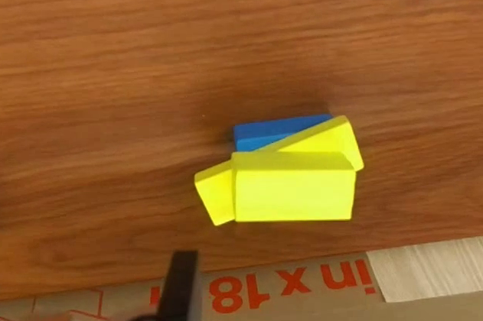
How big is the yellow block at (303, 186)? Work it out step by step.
Physical size ≈ 6.0 cm
Edges: (233, 186), (354, 186)
Size in the image = 354 − 233 = 121 px
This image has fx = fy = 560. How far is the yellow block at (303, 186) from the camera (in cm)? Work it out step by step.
Distance = focal length × physical size ÷ size in the image = 560 × 6.0 ÷ 121 = 27.8 cm
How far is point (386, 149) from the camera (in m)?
0.354
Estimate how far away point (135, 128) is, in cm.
33.5
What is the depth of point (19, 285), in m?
0.380
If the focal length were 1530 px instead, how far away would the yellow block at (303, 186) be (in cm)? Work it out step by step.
Distance = focal length × physical size ÷ size in the image = 1530 × 6.0 ÷ 121 = 75.9 cm
